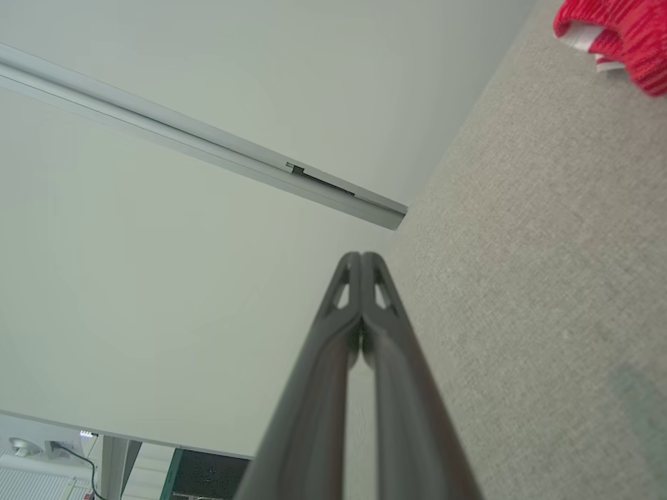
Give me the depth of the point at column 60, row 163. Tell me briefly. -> From the viewpoint of this photo, the point at column 60, row 163 is 67.3 centimeters away.
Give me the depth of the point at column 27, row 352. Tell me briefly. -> From the viewpoint of this photo, the point at column 27, row 352 is 92.8 centimeters away.
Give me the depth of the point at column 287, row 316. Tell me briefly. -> From the viewpoint of this photo, the point at column 287, row 316 is 87.9 centimeters away.
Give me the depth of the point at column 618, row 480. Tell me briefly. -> From the viewpoint of this photo, the point at column 618, row 480 is 12.0 centimeters away.
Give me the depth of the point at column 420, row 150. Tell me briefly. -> From the viewpoint of this photo, the point at column 420, row 150 is 65.5 centimeters away.
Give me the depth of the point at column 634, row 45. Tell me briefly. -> From the viewpoint of this photo, the point at column 634, row 45 is 10.5 centimeters away.
